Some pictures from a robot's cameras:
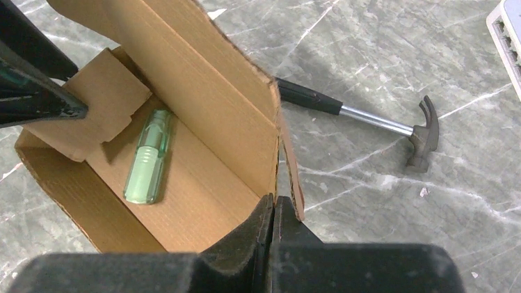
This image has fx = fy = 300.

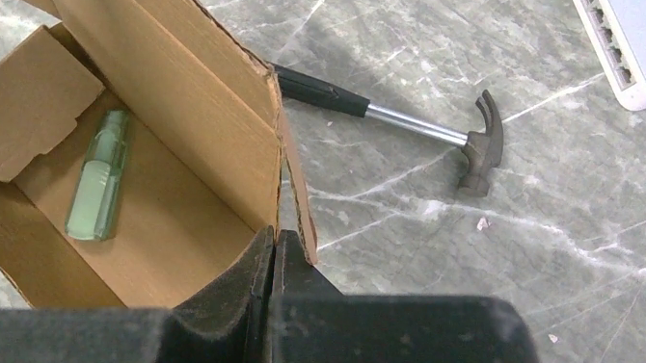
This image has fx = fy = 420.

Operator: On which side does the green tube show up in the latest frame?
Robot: left
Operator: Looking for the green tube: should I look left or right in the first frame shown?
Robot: left
